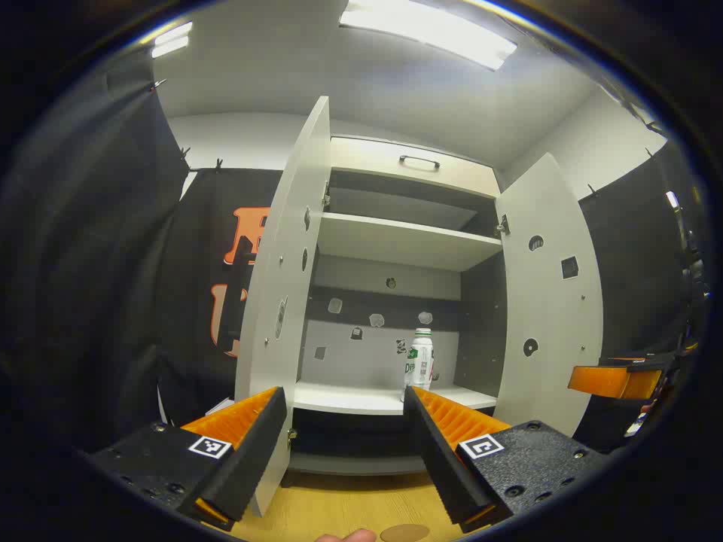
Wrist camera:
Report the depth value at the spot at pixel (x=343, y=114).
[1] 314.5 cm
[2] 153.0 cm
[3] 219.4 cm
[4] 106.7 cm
2
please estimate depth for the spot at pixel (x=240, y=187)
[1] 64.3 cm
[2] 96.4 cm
2
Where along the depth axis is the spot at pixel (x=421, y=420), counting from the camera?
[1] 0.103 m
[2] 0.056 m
1
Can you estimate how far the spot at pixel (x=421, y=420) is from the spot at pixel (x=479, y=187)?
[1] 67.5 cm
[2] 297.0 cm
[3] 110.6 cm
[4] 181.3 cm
1
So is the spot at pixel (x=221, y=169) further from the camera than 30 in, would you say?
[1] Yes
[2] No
1
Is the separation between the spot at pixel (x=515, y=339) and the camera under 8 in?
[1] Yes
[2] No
2
